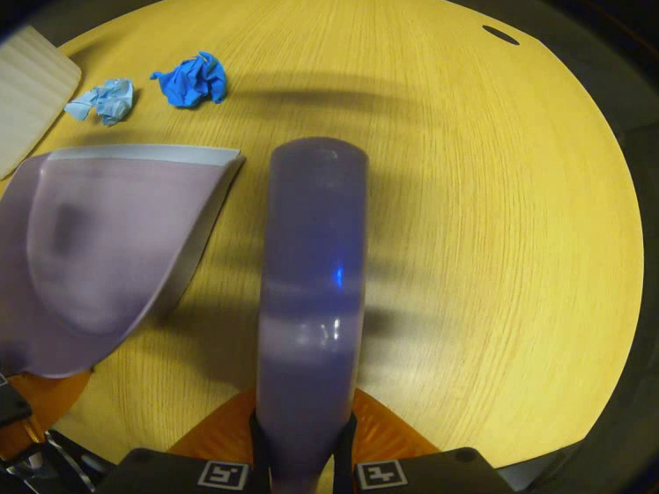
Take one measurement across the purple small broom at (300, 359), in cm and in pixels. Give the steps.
True size ≈ 3.4 cm
Edge pixels: (258, 357), (356, 362)
Size in the image = √((356 - 258)² + (362 - 357)²) = 98 px
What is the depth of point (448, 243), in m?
0.131
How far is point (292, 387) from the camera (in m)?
0.088
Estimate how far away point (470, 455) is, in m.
0.060
